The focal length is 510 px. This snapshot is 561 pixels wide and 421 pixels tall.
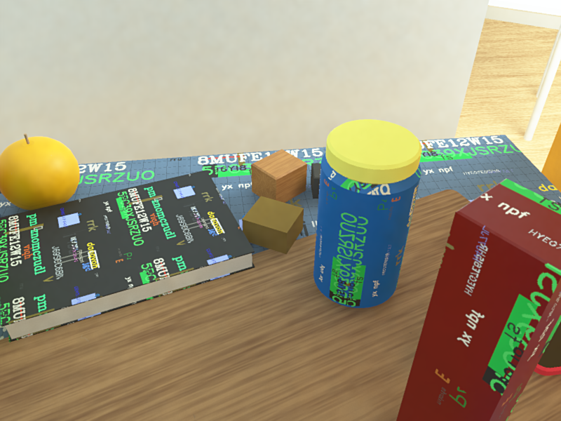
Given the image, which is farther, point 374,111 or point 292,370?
point 374,111

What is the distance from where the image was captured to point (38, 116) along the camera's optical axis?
0.679 meters

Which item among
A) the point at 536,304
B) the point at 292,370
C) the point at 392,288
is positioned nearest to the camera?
the point at 536,304

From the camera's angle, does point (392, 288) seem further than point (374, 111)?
No

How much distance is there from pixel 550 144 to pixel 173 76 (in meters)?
1.581

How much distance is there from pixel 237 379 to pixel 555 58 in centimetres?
169.0

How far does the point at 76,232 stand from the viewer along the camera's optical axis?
1.487 feet

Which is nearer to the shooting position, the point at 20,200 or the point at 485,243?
the point at 485,243

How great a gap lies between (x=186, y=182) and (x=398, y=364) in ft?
0.882

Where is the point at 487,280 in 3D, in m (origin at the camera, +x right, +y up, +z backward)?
(0.084, -0.028, -0.209)

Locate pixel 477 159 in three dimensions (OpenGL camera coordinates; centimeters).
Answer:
(22.7, 5.9, -59.1)

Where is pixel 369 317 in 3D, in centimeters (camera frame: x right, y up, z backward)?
(7.1, -8.5, -40.6)

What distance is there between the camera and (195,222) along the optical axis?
0.465 metres

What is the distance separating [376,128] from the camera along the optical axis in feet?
1.196

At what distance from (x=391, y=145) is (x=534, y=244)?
0.544 ft

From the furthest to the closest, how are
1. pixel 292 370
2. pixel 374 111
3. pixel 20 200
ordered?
pixel 374 111
pixel 20 200
pixel 292 370

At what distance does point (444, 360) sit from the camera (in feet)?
0.821

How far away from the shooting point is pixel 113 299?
0.404 meters

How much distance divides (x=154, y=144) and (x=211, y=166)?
0.622 feet

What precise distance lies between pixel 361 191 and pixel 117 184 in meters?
0.310

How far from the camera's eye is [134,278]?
41.0 cm

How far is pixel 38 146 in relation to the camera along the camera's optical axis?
478mm

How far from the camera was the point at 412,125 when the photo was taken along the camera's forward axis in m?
0.772
